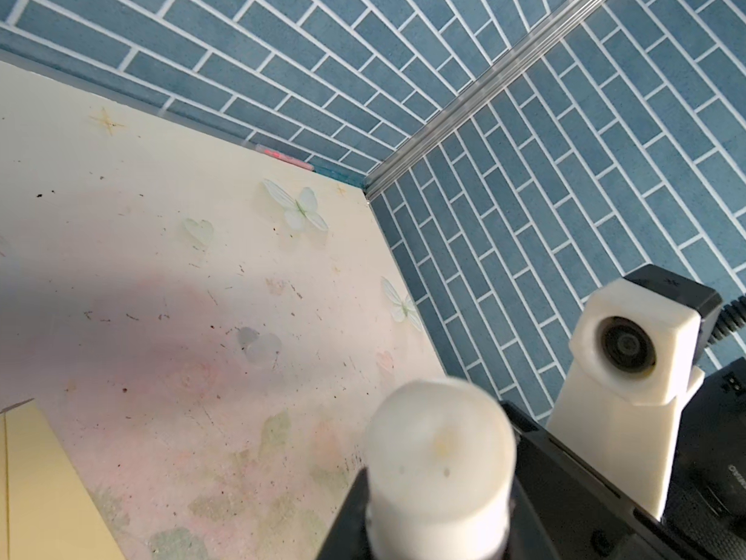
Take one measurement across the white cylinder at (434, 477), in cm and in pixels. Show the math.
Real size ≈ 2.2 cm
Edge pixels: (368, 477), (512, 477)
Size in pixels = 512 - 368 = 144 px
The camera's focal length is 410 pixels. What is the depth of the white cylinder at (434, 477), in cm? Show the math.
Distance from the camera = focal length × real size / size in pixels = 410 × 2.2 / 144 = 6.3 cm
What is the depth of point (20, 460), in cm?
24.9
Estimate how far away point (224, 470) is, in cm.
34.3
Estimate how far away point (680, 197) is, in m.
0.631
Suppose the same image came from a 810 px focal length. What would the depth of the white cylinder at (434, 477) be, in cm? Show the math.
Distance from the camera = focal length × real size / size in pixels = 810 × 2.2 / 144 = 12.4 cm
